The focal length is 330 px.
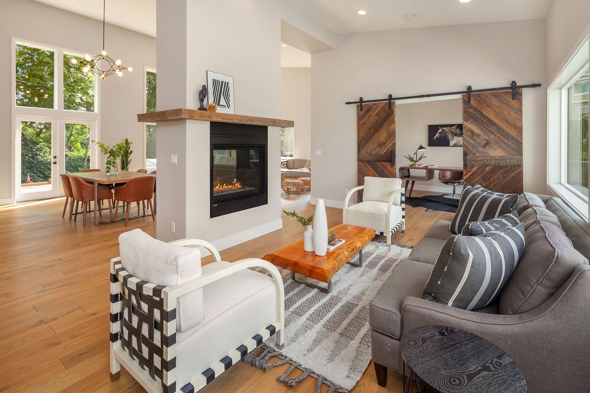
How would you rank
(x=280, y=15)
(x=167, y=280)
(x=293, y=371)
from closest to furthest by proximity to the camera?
(x=167, y=280) < (x=293, y=371) < (x=280, y=15)

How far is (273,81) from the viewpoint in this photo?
4602 mm

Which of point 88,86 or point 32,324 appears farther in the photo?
point 88,86

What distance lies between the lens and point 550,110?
454cm

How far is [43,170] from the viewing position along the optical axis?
7.29 metres

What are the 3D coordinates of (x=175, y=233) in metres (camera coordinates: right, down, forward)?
(-1.32, 0.41, 3.64)

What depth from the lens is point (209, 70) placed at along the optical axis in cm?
366

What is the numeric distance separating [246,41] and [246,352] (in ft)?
12.1

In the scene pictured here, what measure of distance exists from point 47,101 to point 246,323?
790cm

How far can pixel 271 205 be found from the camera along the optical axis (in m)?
4.71

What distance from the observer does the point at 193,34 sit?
3.44 meters

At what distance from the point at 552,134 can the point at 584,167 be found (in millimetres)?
1688

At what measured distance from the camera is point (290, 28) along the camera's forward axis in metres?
5.11

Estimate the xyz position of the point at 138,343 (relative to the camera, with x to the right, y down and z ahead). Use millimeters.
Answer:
(-724, 679, 1531)

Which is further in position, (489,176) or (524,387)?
(489,176)

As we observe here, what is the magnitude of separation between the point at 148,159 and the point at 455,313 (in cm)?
880

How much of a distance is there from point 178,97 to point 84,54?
5702 millimetres

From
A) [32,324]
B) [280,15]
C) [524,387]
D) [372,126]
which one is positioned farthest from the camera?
[372,126]

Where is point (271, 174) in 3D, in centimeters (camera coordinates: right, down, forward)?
(-33, -31, 465)

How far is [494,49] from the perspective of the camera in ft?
16.7

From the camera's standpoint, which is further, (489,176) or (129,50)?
(129,50)

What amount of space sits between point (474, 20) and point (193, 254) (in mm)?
5677

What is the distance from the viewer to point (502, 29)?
501cm
